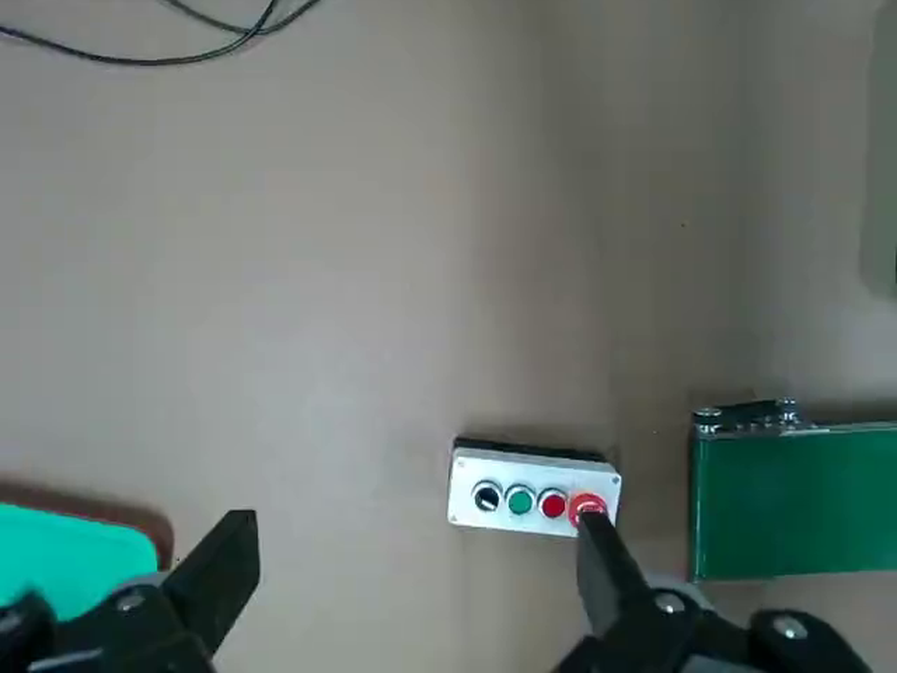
- Work out how far left or right the control box near 533,497 is from the claw.
A) left 8.3 cm B) right 8.3 cm
- B
- How far should the end effector advance along its axis to be level with the control box near 533,497?
A) 36.7 cm B) 22.8 cm
- A
